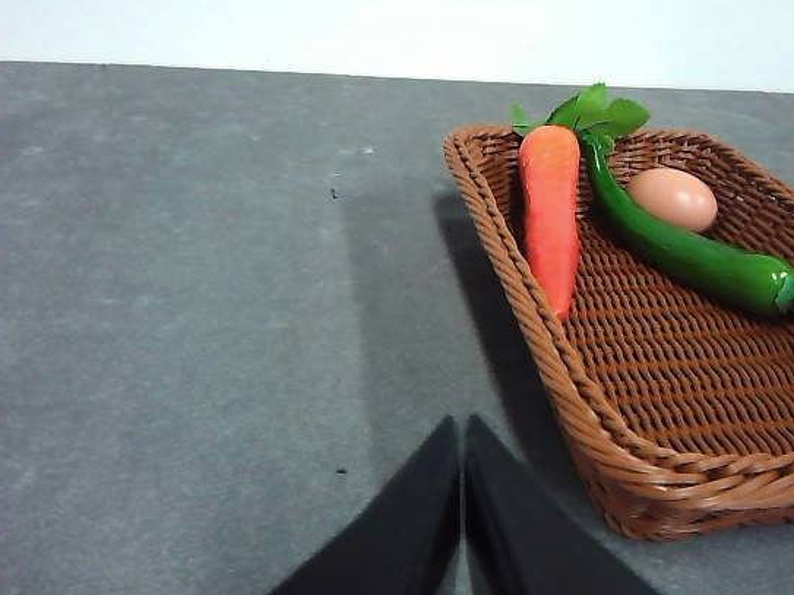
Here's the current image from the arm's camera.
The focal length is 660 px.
[request] After rotating the picture half a turn, is the red-orange carrot on the right or left of the egg at x=671, y=198?
[reply] right
[request] Would a rightward swipe starting at the egg at x=671, y=198, as seen by the camera, head toward the red-orange carrot?
[reply] no
[request] If an object at the centre and the wicker basket at x=671, y=376 were listed from right to left, would the wicker basket at x=671, y=376 be listed after or before the centre object?
[reply] before
